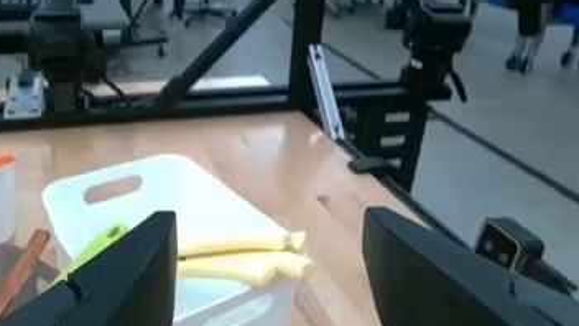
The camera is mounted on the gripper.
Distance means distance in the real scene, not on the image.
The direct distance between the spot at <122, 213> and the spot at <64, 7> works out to 359 millimetres.
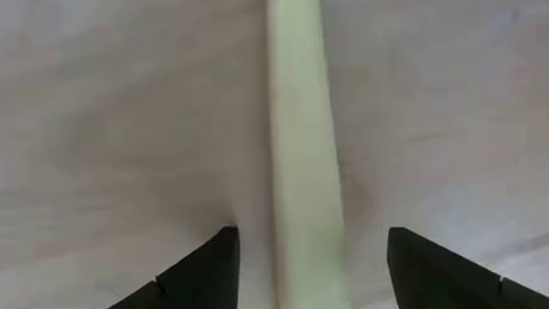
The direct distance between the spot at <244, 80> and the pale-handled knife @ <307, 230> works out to 42 millimetres.
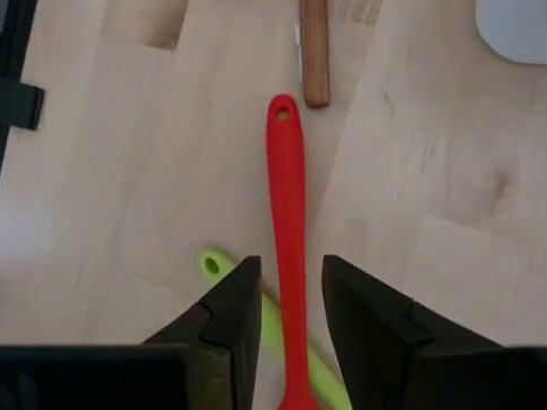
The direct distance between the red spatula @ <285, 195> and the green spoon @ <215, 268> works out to 52 millimetres.
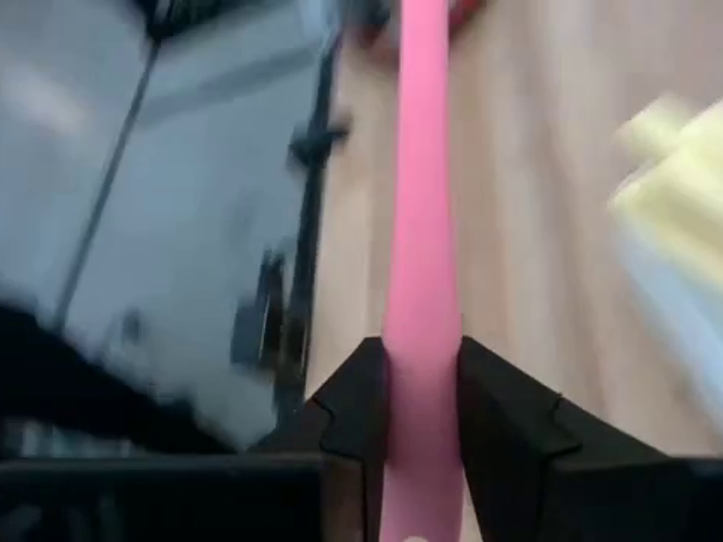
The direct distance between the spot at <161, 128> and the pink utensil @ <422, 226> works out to 2404 millimetres.
